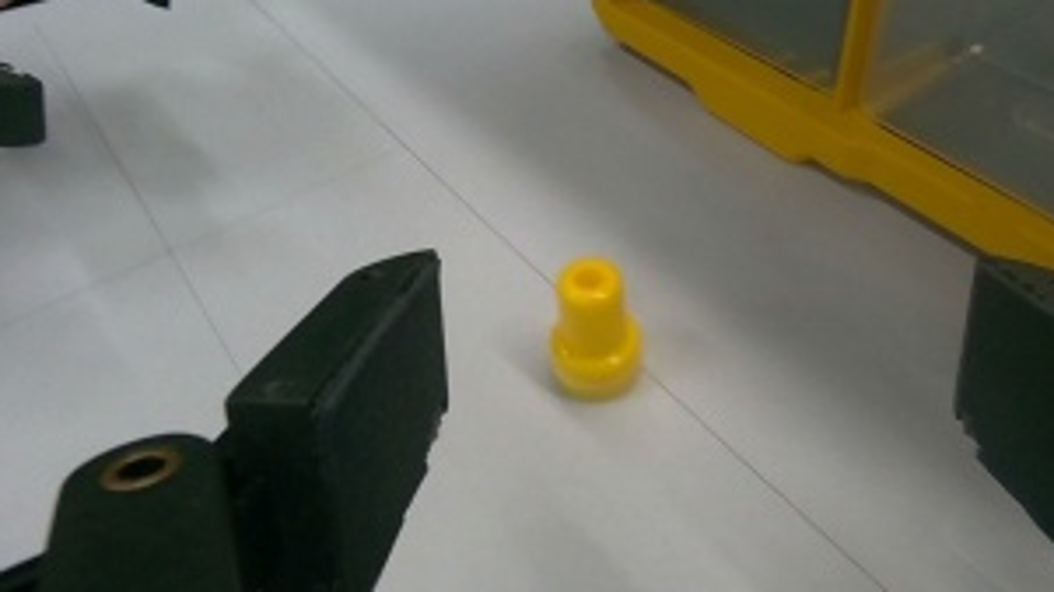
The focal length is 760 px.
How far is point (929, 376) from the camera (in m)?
0.218
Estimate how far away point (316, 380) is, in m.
0.068
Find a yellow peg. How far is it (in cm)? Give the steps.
Position in the image: (593, 331)
Edges: (597, 257), (597, 397)
Size in the image = 397 − 257 = 140 px
Physical size ≈ 3.9 cm
Distance from the camera = focal length × physical size / size in the image = 760 × 3.9 / 140 = 21.2 cm
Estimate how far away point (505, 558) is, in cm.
18.6
